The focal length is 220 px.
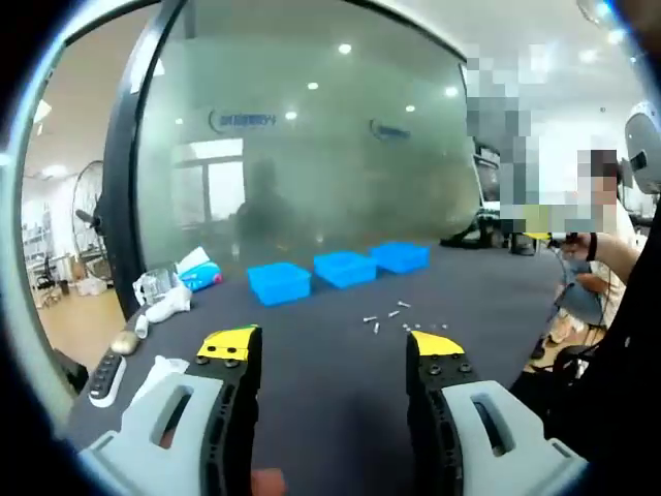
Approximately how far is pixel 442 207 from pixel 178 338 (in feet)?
4.041

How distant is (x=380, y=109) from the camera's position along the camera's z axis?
851mm

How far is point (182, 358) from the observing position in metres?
0.235

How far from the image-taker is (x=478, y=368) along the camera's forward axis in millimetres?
190

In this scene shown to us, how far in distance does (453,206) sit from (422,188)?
29.8 centimetres

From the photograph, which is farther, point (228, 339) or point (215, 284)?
point (215, 284)

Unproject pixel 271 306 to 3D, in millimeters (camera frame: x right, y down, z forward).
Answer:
(-139, 139, 435)

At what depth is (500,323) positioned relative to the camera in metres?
0.263

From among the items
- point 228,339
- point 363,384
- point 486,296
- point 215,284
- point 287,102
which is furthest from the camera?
point 287,102

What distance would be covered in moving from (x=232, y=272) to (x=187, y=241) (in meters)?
0.189

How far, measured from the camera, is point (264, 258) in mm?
718

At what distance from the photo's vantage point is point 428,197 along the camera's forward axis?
102.9 cm

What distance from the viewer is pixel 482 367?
0.619 ft

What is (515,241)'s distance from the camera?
0.630m

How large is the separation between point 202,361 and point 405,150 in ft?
3.474

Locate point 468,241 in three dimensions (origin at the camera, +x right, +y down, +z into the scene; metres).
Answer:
(0.547, 0.003, 0.793)

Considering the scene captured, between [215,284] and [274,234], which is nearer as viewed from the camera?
[215,284]
